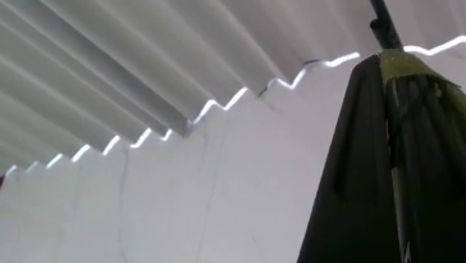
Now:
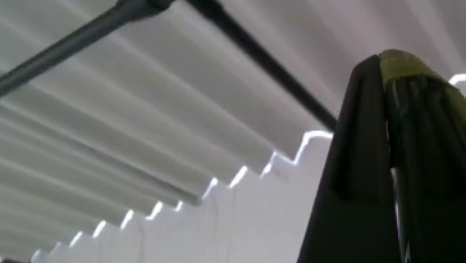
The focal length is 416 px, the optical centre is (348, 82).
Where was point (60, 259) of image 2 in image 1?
[36, 180]
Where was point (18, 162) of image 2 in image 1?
[16, 59]
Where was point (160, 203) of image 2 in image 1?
[148, 129]
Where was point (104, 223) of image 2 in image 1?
[87, 147]
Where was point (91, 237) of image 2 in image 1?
[71, 161]
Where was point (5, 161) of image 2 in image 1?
[3, 56]
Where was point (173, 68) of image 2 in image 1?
out of view
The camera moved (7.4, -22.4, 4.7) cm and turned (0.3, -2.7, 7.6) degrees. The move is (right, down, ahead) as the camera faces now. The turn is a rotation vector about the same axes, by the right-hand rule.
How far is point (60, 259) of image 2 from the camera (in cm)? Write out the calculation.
In image 1: (36, 180)
Lens distortion: too large to triangulate
Depth ≈ 218.7 cm
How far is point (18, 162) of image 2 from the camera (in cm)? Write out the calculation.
In image 1: (16, 59)
Lens distortion: too large to triangulate
Depth ≈ 158.2 cm
